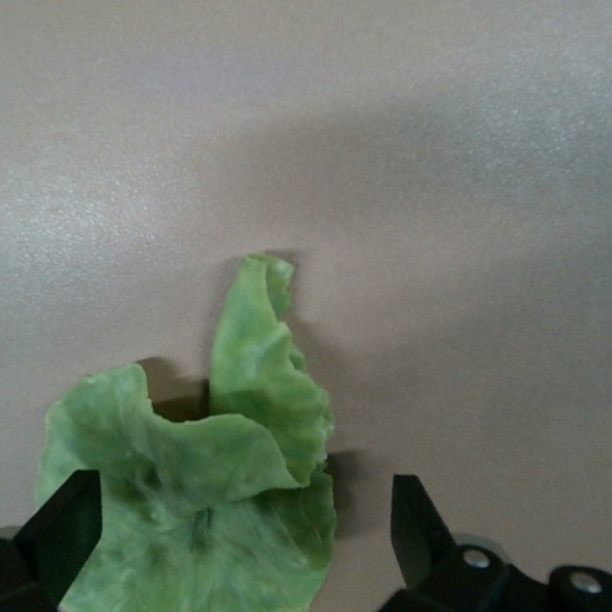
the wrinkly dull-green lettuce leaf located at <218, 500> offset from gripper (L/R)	0.008 m left
